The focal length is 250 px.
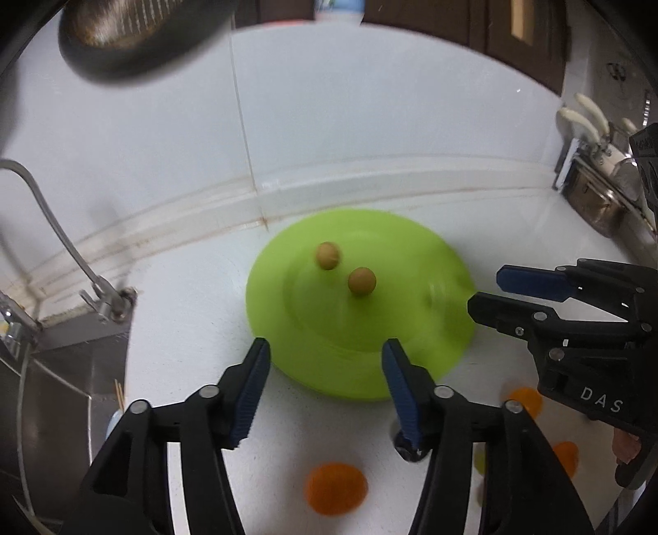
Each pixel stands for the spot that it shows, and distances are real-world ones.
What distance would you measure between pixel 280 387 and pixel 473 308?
5.96 inches

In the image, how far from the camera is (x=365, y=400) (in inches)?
6.96

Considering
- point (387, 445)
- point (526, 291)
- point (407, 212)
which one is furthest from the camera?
point (407, 212)

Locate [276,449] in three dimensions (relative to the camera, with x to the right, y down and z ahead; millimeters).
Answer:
(-36, 125, 153)

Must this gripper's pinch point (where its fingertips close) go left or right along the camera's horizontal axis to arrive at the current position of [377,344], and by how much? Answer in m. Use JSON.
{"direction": "right", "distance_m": 0.043}

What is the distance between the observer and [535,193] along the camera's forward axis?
398mm

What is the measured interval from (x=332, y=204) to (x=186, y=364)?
0.864 feet

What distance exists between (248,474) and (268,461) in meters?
0.02

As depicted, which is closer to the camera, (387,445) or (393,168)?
(387,445)

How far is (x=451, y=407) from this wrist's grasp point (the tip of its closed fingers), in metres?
0.08

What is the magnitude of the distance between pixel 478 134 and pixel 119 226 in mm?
562

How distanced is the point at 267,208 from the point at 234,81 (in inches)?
6.59

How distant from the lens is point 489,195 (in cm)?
37.0

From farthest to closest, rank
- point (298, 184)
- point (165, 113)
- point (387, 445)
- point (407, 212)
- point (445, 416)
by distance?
point (407, 212) → point (298, 184) → point (165, 113) → point (387, 445) → point (445, 416)

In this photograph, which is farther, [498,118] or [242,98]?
[498,118]

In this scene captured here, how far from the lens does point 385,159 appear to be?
31.4 centimetres

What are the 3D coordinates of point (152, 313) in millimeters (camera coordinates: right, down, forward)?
(-194, 38, 232)

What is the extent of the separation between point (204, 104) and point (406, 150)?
26.7cm

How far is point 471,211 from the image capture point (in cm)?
33.4

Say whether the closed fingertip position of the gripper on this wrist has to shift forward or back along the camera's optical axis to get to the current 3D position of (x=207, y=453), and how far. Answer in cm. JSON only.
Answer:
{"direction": "back", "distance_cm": 8.1}

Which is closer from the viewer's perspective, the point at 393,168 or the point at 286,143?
the point at 286,143

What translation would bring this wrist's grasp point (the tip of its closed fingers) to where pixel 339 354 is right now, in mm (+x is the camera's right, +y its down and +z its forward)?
(11, 25, 64)

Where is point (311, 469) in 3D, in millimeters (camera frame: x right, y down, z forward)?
(-11, 136, 143)

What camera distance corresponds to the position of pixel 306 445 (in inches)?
6.12

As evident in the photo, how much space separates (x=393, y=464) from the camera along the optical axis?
0.467 feet

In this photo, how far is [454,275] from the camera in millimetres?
233

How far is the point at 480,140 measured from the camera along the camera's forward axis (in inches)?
12.47
